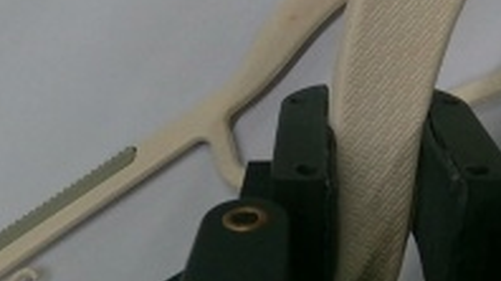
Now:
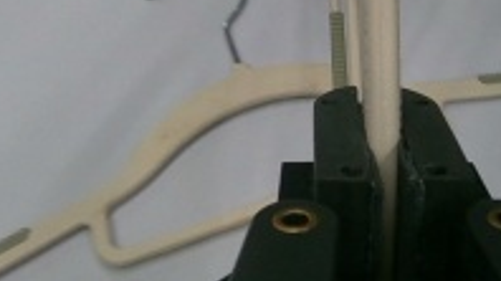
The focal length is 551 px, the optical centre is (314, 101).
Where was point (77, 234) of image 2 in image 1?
[195, 150]
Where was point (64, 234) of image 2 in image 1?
[178, 152]
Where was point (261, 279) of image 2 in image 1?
on the gripper
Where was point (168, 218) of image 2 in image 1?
hidden
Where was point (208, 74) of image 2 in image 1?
out of view
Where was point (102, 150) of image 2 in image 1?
[214, 42]
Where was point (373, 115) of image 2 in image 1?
moved
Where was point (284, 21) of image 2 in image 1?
out of view
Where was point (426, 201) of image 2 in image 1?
on the gripper
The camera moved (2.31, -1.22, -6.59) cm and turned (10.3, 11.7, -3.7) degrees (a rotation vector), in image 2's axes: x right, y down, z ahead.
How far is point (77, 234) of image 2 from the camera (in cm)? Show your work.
Match in image 1: (195, 150)
Lens distortion: small
With the camera's turn undone = (195, 150) rotated by (-10.3, -11.7, 3.7) degrees = (57, 247)
Parallax in x = 57 - 77 = -20 px
Pixels from centre = 57 - 314 = -257 px
Depth = (focal length × move right - pixels from centre × move ahead) / parallax = (551 × 2.31 - (-257) × (-6.59)) / (-20) = (1272.81 - 1693.63) / (-20) = -420.82 / (-20) = 21.0 cm
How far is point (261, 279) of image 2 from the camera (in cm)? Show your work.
Match in image 1: it moves with the camera, so can't triangulate
Depth ≈ 6.2 cm
